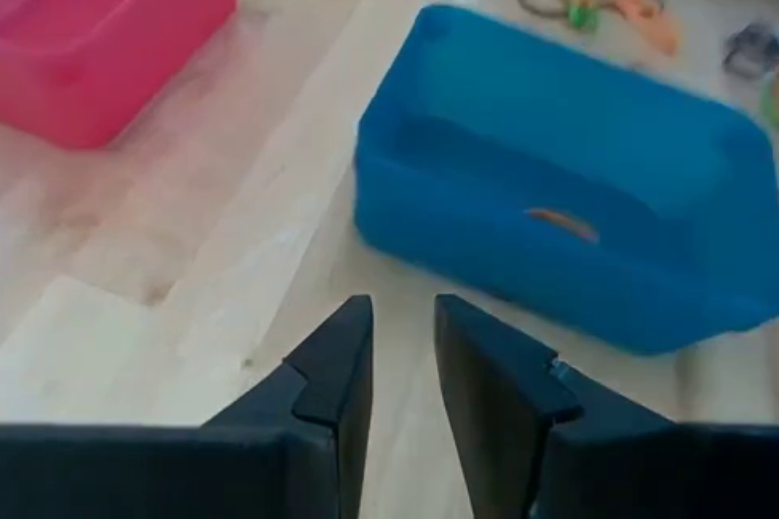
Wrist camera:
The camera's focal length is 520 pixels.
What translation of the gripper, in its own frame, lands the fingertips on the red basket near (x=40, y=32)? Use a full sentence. In gripper coordinates, the offset from the fingertips to the red basket near (x=40, y=32) is 19.8 cm to the left, 6.5 cm up and 23.1 cm forward.
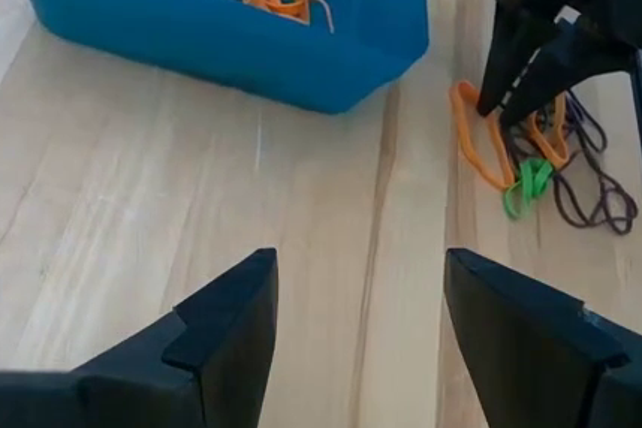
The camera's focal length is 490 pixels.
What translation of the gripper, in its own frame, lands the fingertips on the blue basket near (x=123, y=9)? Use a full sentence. In gripper coordinates, the offset from the fingertips to the blue basket is 9.3 cm to the left, 5.9 cm up and 12.2 cm forward.
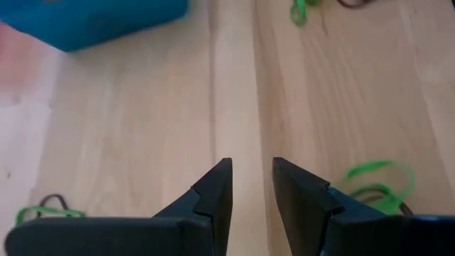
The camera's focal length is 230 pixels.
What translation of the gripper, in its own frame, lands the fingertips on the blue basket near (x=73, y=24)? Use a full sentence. In gripper coordinates, the offset from the fingertips to the blue basket is 17.1 cm to the left, 7.8 cm up and 16.0 cm forward.
